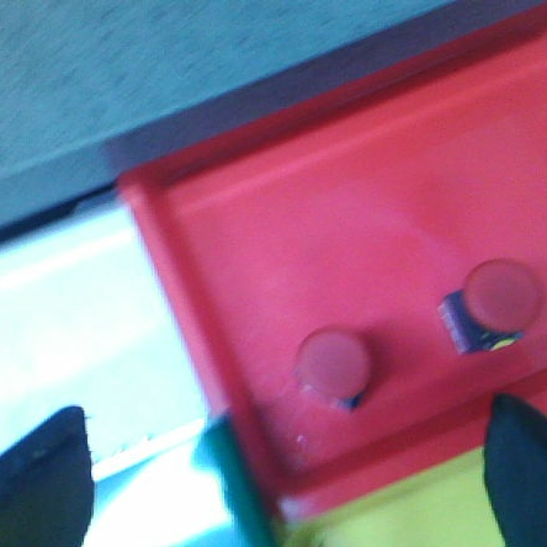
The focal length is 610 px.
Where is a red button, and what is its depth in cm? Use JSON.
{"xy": [503, 292], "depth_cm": 29.8}
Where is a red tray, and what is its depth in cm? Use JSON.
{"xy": [344, 212], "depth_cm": 40.0}
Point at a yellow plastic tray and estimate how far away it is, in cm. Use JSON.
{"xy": [424, 532], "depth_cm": 34.6}
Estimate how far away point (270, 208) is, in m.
0.404
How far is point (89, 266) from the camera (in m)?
0.404
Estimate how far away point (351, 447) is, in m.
0.360
